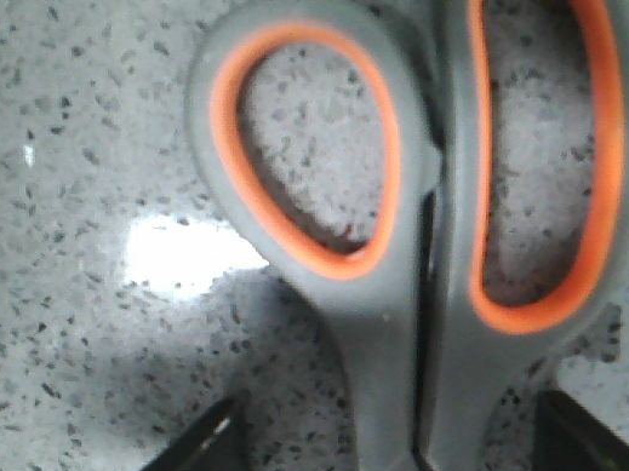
Q1. Per the end effector's camera, does it need to go up or down to point at the scissors at (416, 350)?
A1. Direction: up.

Q2. Lateral offset, tool tip to the scissors at (416, 350) in inches?
A2. 0.2 inches to the right to line up with the scissors at (416, 350).

